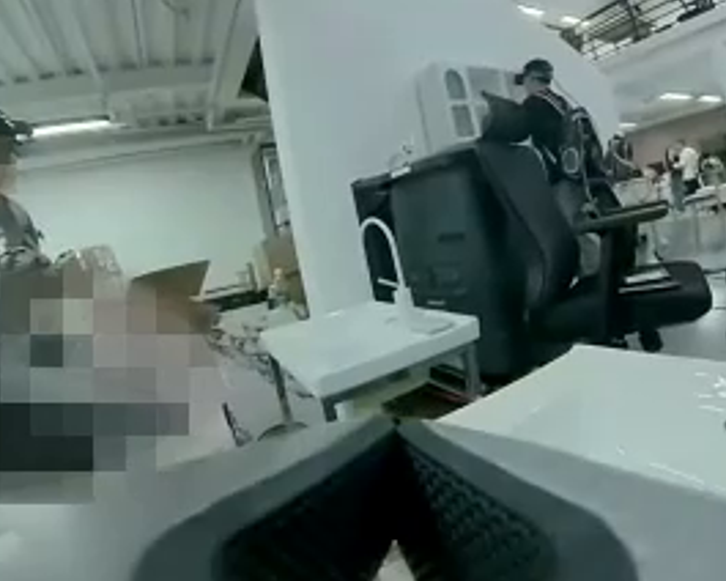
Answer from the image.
Depth check: which is nearer the camera, the surface at (26, 64) or the surface at (721, 4)?
Answer: surface at (26, 64)
Estimate depth: the surface at (420, 26). [feet] A rough figure will do. Number only.
Answer: 9
Is the camera more than 35 feet away from the surface at (565, 1)? Write 1 for yes and 0 for no.
Answer: 0
So how far away from us is the surface at (683, 300) in this picture, in feet? A rough figure will do. Number only.
Answer: 3
How far from the camera would you say the surface at (560, 417) is, in feet? A rough figure will do. Number only.
Answer: 2
What distance is there between the surface at (721, 4) and the surface at (420, 26), in feet? A rough figure will do. Number only.
Answer: 14
Does the gap between the lens and the surface at (609, 431) exceed 2.2 feet? Write 1 for yes and 0 for no.
Answer: 0
